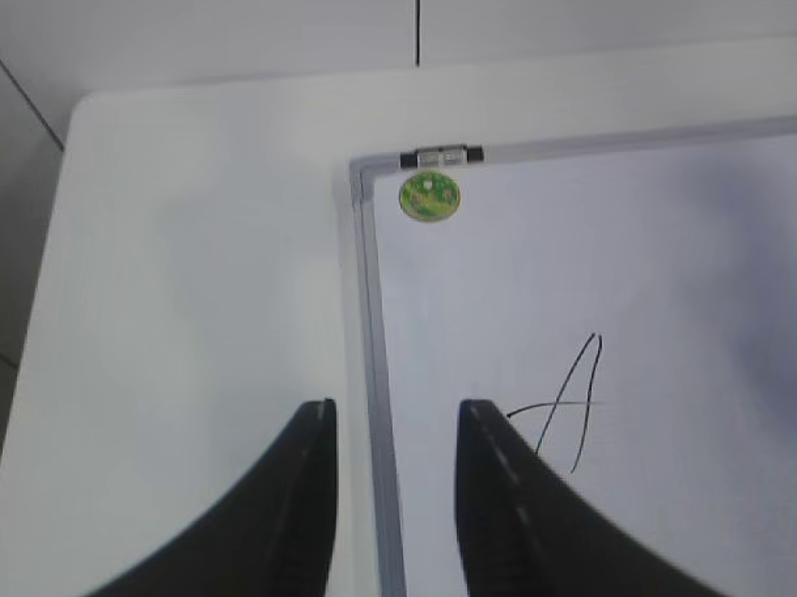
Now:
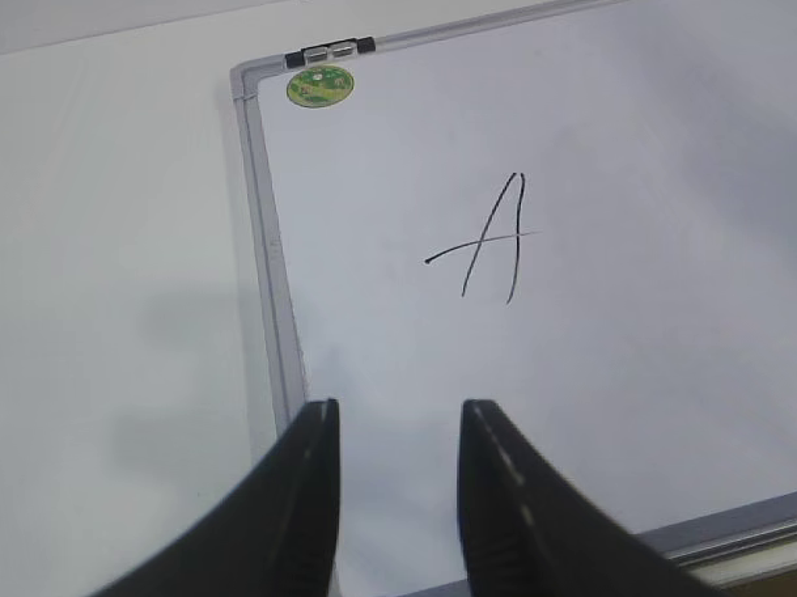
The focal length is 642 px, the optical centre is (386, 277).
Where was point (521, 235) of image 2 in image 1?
[591, 403]
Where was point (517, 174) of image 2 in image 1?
[596, 335]
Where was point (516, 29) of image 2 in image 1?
[618, 159]
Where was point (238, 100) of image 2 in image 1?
[356, 202]
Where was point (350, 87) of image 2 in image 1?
[456, 202]
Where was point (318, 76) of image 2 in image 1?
[428, 184]
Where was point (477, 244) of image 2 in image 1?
[552, 405]
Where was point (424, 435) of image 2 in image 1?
hidden
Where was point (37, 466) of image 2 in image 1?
hidden
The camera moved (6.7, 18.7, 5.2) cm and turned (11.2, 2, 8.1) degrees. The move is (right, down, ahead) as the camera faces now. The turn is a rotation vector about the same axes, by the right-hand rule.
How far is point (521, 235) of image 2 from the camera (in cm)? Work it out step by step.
Same point in image 1: (591, 403)
Lens distortion: small
Corrected for the turn = (591, 403) rotated by (-11.2, -2, -8.1) degrees = (603, 507)
Shift in y = 507 - 235 = 272 px
Pixels from centre = 507 - 277 = 230 px
Depth = (focal length · move down - pixels from centre · move ahead) / shift = (642 · 18.7 - 230 · 5.2) / 272 = (12005.4 - 1196) / 272 = 10809.4 / 272 = 39.7 cm
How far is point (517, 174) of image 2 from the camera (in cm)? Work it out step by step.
Same point in image 1: (596, 335)
Lens distortion: small
Corrected for the turn = (596, 335) rotated by (-11.2, -2, -8.1) degrees = (593, 434)
Shift in y = 434 - 174 = 260 px
Pixels from centre = 434 - 277 = 157 px
Depth = (focal length · move down - pixels from centre · move ahead) / shift = (642 · 18.7 - 157 · 5.2) / 260 = (12005.4 - 816.4) / 260 = 11189 / 260 = 43.0 cm
